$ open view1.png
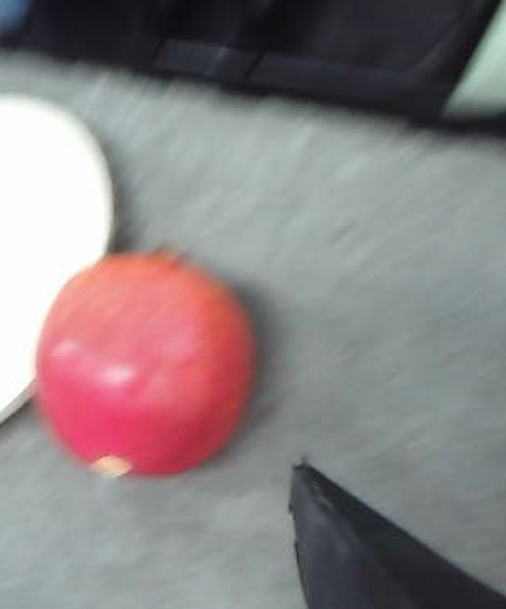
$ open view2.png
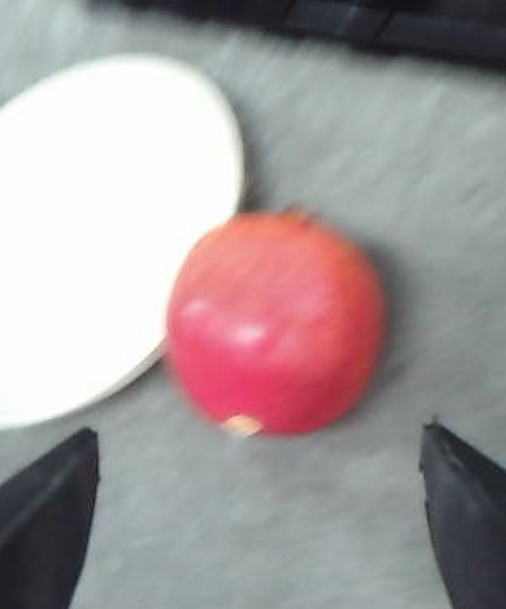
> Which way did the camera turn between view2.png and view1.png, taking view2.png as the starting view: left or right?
right
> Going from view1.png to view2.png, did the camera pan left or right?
left
